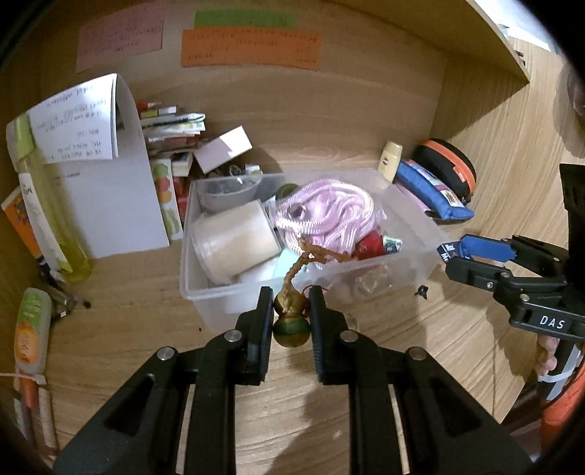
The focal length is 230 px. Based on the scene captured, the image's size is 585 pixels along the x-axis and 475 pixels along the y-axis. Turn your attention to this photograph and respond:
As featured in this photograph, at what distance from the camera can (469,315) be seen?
214mm

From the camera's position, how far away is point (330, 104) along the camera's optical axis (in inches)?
13.16

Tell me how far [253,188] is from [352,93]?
25.3 centimetres

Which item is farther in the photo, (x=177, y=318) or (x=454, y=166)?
(x=454, y=166)

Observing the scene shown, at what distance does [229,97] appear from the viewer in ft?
0.913

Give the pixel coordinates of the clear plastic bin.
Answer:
(205,296)

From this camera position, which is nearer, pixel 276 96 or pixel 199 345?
pixel 199 345

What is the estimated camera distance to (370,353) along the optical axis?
0.066m

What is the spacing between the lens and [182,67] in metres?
0.221

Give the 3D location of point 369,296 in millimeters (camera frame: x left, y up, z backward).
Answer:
(-82, -65, -226)

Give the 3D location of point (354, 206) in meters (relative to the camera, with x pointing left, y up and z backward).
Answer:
(-0.064, 0.031, -0.225)

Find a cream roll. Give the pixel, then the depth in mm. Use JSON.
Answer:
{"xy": [234, 241], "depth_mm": 177}

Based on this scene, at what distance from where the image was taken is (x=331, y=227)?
195mm

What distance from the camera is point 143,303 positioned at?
0.633ft

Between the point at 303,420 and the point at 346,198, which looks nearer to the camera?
the point at 303,420

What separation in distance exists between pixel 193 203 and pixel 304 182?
14.0cm

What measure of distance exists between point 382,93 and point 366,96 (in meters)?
0.039

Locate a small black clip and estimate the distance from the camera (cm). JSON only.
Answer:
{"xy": [421, 291], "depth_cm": 23.5}

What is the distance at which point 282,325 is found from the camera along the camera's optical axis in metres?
0.108

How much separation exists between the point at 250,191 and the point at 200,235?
0.381 ft

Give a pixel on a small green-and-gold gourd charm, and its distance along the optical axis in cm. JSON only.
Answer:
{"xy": [291, 322], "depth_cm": 10.8}
